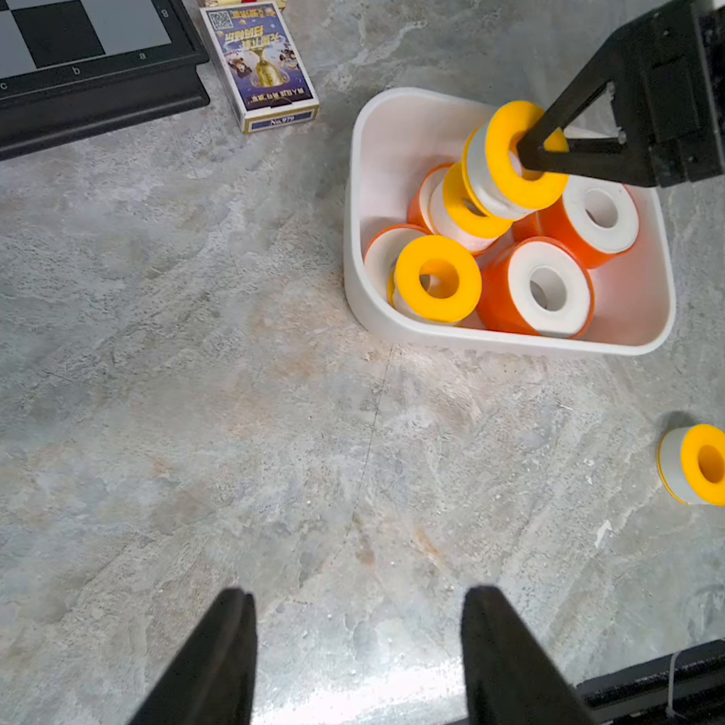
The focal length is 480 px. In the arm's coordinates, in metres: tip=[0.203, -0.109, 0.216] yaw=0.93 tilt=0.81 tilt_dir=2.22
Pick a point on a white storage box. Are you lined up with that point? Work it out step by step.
White storage box: at (638, 313)
Going straight down, the gripper lands at: (263, 528)
Gap right in the image ≈ 0.273 m
Gap up in the image ≈ 0.142 m
Image right, in the arm's axes = (cos(yaw), sin(yaw)) = (cos(0.93), sin(0.93)) = (0.598, 0.802)
Image up, in the arm's axes = (-sin(yaw), cos(yaw)) = (-0.802, 0.598)
Move = gap right · image right + gap up · image up = 0.273 · (0.598, 0.802) + 0.142 · (-0.802, 0.598) = (0.049, 0.304) m
Goal = tip + move = (0.203, -0.109) + (0.049, 0.304) = (0.252, 0.195) m
Distance to move = √(0.049² + 0.304²) = 0.308 m
Lined up (within 0.02 m)? 0.308 ≥ 0.02, so no
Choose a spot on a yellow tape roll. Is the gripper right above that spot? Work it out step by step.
Yellow tape roll: at (497, 149)
Going straight down, the gripper lands at: (263, 528)
Gap right in the image ≈ 0.116 m
Gap up in the image ≈ 0.202 m
Image right, in the arm's axes = (cos(yaw), sin(yaw)) = (cos(0.93), sin(0.93)) = (0.598, 0.802)
Image up, in the arm's axes = (-sin(yaw), cos(yaw)) = (-0.802, 0.598)
Move = gap right · image right + gap up · image up = 0.116 · (0.598, 0.802) + 0.202 · (-0.802, 0.598) = (-0.093, 0.214) m
Goal = tip + move = (0.203, -0.109) + (-0.093, 0.214) = (0.110, 0.105) m
Distance to move = √((-0.093)² + 0.214²) = 0.233 m
Lined up (within 0.02 m)? 0.233 ≥ 0.02, so no
